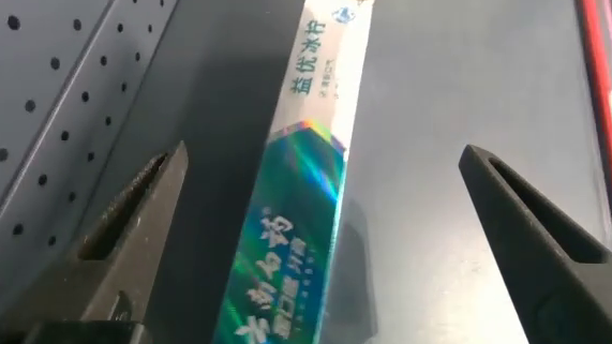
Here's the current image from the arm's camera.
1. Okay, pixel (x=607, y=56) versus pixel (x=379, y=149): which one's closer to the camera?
pixel (x=379, y=149)
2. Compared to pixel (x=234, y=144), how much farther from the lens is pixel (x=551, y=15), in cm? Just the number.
4.3
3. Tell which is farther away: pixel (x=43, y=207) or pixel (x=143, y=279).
pixel (x=43, y=207)
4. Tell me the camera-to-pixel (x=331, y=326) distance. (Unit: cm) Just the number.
16.7
